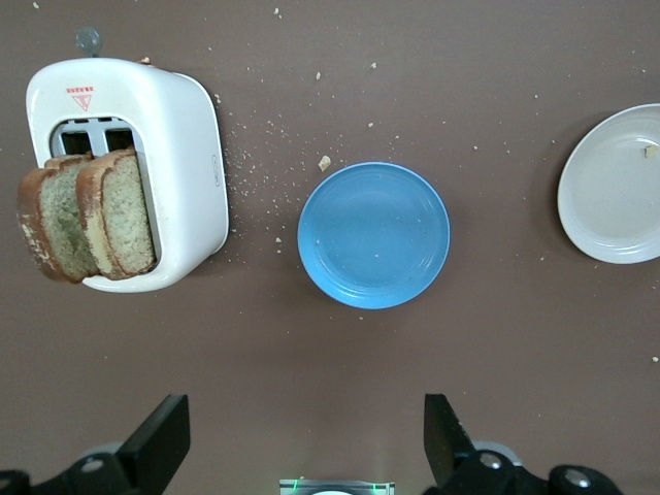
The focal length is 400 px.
**What's the z-distance of pixel [256, 184] from the camera?**
About 53.0 centimetres from the camera.

**Tell which is farther away: pixel [514, 209] or pixel [67, 145].**
Farther: pixel [514, 209]

**Which one is more in the foreground, pixel [617, 328] or pixel [446, 44]?**
Pixel [446, 44], by the look of it.

**How far back from the lens is pixel [380, 454]?**
65.4 centimetres.

**What's the depth to pixel [323, 54]?**
48.1 centimetres.

